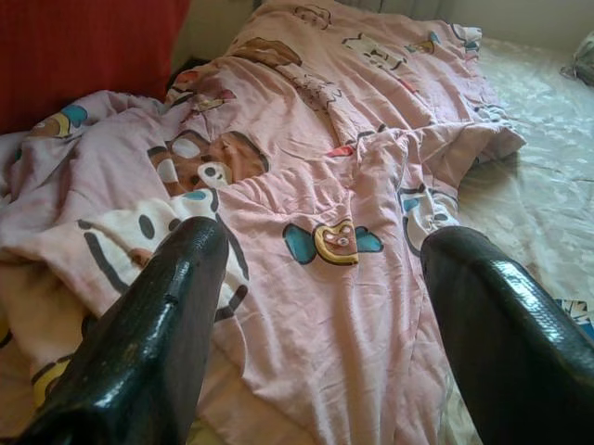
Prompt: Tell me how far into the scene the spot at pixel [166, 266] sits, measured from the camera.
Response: ~7.4 cm

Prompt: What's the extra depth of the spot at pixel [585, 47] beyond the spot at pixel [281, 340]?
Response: ~79.5 cm

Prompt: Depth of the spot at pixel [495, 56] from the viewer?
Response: ~124.0 cm

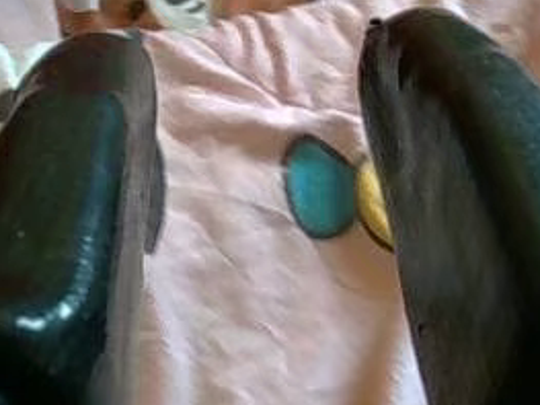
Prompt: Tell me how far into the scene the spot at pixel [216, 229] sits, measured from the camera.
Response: ~37.8 cm

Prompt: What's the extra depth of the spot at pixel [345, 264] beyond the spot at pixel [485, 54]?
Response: ~30.4 cm

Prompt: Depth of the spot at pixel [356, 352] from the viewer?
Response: ~36.2 cm

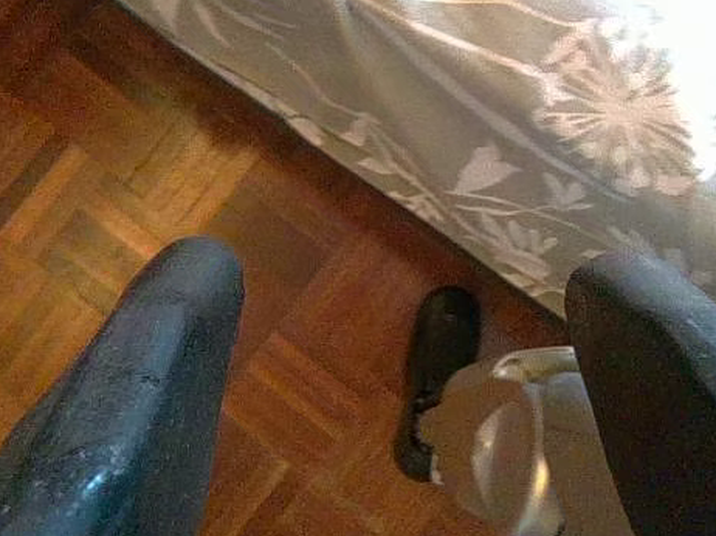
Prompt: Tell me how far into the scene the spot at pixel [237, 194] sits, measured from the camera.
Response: ~68.5 cm

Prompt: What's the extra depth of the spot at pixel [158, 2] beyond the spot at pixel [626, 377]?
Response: ~33.4 cm

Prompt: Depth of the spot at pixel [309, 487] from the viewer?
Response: ~67.9 cm

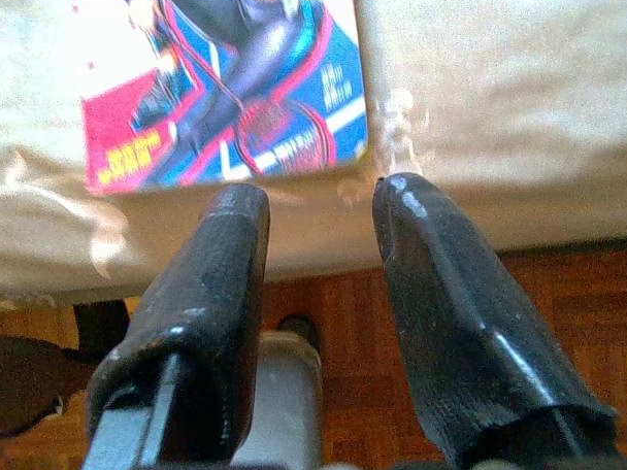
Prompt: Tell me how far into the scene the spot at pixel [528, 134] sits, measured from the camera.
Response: ~20.9 cm

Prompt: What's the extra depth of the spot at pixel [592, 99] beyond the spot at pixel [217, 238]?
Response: ~13.7 cm

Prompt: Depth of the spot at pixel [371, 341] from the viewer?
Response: ~85.0 cm

